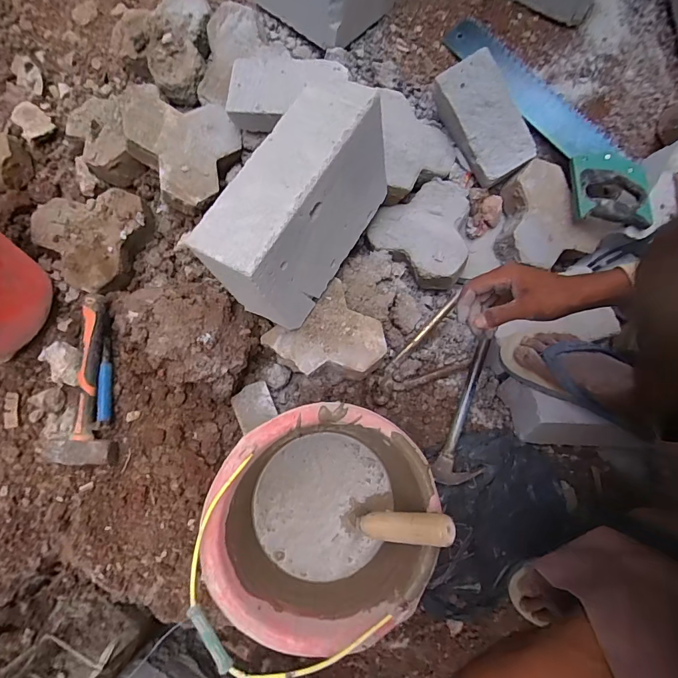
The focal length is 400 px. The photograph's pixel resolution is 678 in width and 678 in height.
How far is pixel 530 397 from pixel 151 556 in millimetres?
694

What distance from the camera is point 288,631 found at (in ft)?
1.603

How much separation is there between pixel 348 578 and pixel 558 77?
98.2cm

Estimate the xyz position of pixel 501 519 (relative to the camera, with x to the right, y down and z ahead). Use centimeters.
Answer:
(27.1, 30.1, 67.3)

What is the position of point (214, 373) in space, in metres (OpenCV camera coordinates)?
(-0.188, 0.052, 0.605)

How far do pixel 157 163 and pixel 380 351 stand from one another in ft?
1.664

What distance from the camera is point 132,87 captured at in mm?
779

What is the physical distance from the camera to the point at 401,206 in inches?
29.93

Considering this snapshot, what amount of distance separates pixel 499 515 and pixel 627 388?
0.937 ft

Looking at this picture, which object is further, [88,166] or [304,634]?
[88,166]

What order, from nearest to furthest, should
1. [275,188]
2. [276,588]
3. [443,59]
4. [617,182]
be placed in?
[275,188] < [276,588] < [617,182] < [443,59]

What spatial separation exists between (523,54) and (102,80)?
2.812 ft

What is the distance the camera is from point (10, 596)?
774 millimetres

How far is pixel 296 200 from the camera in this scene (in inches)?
18.84

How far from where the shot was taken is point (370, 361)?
63.8 cm

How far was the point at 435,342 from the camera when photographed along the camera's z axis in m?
0.720

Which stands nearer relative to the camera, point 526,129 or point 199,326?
point 199,326

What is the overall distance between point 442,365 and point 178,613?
639 mm

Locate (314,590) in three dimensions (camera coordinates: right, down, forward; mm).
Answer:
(-35, 352, 564)

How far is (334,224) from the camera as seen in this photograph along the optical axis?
59.2 cm

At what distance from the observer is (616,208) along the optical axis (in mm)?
702

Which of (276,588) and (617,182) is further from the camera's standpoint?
(617,182)

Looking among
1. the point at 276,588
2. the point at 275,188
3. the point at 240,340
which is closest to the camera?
the point at 275,188
